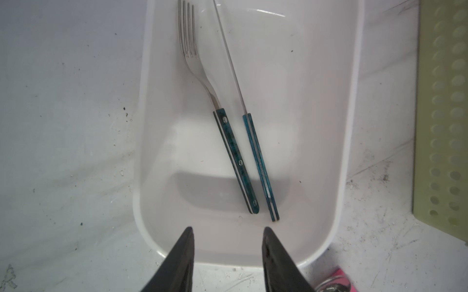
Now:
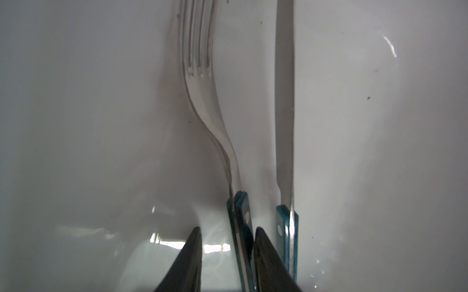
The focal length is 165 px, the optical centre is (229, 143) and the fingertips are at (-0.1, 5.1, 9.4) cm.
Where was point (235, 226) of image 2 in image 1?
[219, 124]
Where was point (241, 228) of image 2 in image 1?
[222, 124]
